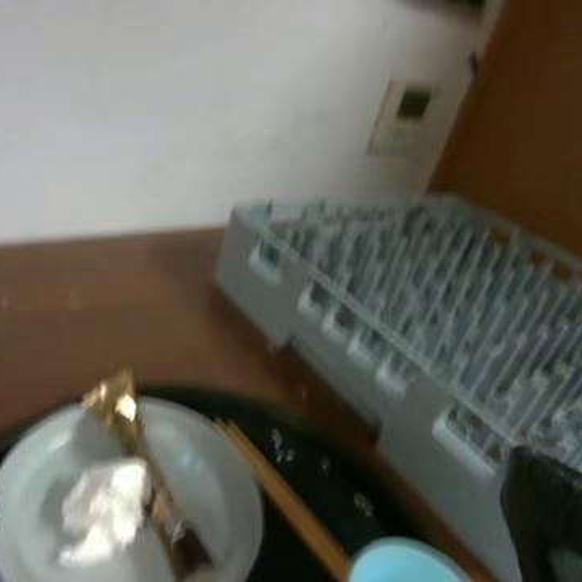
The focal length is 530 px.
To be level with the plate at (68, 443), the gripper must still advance 240 mm.
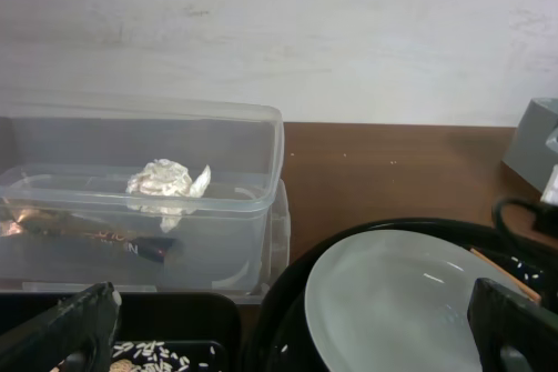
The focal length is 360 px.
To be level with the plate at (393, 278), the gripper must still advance 180 mm.
